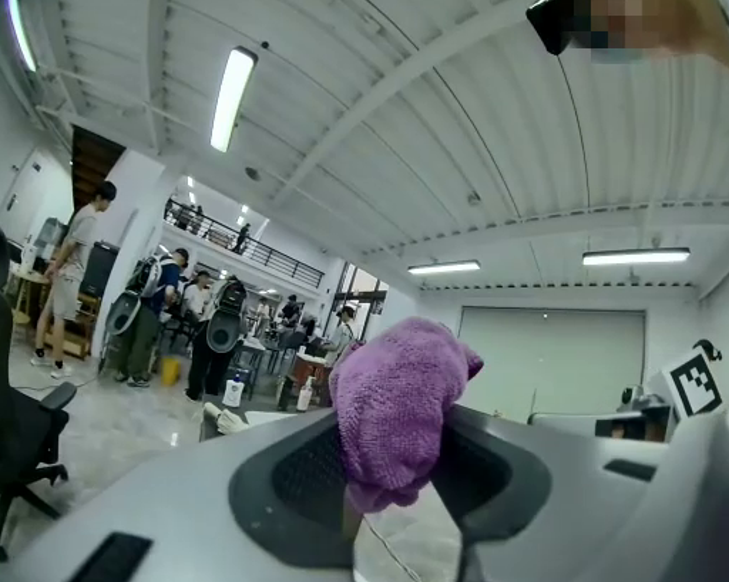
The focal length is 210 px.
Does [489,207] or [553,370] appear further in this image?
[553,370]

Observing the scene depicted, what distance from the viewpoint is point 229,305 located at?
207.1 centimetres

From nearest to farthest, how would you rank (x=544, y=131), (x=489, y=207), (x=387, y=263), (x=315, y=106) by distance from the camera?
(x=544, y=131) < (x=315, y=106) < (x=489, y=207) < (x=387, y=263)

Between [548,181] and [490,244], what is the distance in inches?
39.55

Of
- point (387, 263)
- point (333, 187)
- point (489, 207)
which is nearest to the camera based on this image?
point (489, 207)

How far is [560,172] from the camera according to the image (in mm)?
1286

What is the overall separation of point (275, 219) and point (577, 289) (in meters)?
5.124

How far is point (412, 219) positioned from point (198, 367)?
3086mm

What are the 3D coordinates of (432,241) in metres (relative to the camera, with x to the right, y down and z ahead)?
(0.984, -0.741, 3.033)

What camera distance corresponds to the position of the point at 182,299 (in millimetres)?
2807

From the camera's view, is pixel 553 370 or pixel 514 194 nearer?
pixel 514 194

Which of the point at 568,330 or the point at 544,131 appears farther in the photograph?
the point at 568,330

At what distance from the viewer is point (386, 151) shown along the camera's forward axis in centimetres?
183.4

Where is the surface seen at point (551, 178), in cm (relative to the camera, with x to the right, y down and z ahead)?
(160.9, -101.6, 138.2)

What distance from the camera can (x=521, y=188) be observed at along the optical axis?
5.358 ft

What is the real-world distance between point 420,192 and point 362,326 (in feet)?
11.704

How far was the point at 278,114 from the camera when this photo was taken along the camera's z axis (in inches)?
65.31

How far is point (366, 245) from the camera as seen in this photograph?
3.880 meters

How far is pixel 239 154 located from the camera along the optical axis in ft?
7.457

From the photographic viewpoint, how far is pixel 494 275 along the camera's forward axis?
11.181ft

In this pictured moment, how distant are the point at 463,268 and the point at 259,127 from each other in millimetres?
2939

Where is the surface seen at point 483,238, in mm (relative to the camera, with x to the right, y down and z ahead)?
(1446, -663, 2390)

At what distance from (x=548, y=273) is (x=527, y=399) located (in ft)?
7.047
